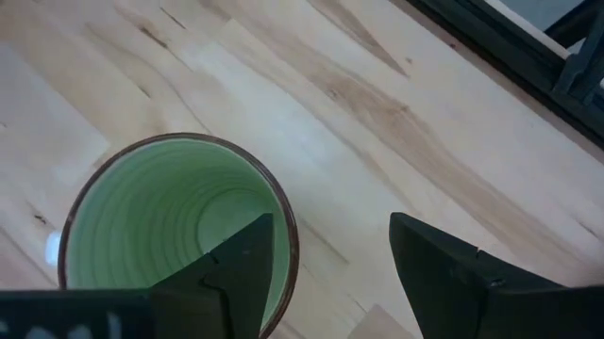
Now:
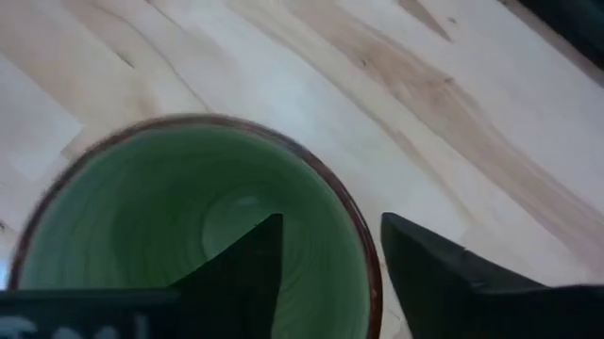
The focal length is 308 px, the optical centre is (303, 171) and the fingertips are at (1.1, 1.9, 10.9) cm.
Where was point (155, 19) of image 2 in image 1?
[170, 61]
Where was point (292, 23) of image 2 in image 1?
[277, 64]
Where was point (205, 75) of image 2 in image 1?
[207, 106]
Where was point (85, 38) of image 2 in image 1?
[114, 74]
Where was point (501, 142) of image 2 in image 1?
[450, 159]
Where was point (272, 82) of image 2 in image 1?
[261, 111]
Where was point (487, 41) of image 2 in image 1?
[438, 77]
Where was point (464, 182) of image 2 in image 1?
[418, 192]
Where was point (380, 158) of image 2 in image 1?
[348, 173]
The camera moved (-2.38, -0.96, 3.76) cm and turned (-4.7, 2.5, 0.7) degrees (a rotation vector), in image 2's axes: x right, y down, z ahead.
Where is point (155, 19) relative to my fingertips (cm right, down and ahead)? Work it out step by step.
Match in image 1: (170, 61)
Lens distortion: small
With the camera's turn undone = (170, 61) rotated by (4.7, -2.5, -0.7) degrees = (147, 31)
Disparity in y = 31 − 19 = 12 px
Pixels from centre = 31 − 171 = -140 px
Depth = (focal length × move down − pixels from centre × move ahead) / disparity = (308 × (-0.96) − (-140) × 3.76) / 12 = (-295.68 − (-526.4)) / 12 = 230.72 / 12 = 19.2 cm
Right of the camera = (x − centre x) × depth / focal length = (155 − 303) × 19.2 / 308 = -9.2 cm
Down from the camera = (y − centre y) × depth / focal length = (19 − 171) × 19.2 / 308 = -9.5 cm
From the fingertips = (right, down, depth) − fingertips = (-9.2, -9.5, 19.2) − (1.1, 1.9, 10.9) = (-10.3, -11.4, 8.3) cm
Between the fingers? no
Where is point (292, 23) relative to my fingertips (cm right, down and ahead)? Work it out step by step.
Match in image 1: (277, 64)
Lens distortion: small
With the camera's turn undone = (277, 64) rotated by (4.7, -2.5, -0.7) degrees = (261, 35)
Disparity in x = 261 − 292 = -31 px
Pixels from centre = 261 − 303 = -42 px
Depth = (focal length × move right − pixels from centre × move ahead) / disparity = (308 × (-2.38) − (-42) × 3.76) / (-31) = (-733.04 − (-157.92)) / (-31) = -575.12 / (-31) = 18.6 cm
Right of the camera = (x − centre x) × depth / focal length = (292 − 303) × 18.6 / 308 = -0.7 cm
Down from the camera = (y − centre y) × depth / focal length = (23 − 171) × 18.6 / 308 = -8.9 cm
From the fingertips = (right, down, depth) − fingertips = (-0.7, -8.9, 18.6) − (1.1, 1.9, 10.9) = (-1.8, -10.8, 7.7) cm
Between the fingers? no
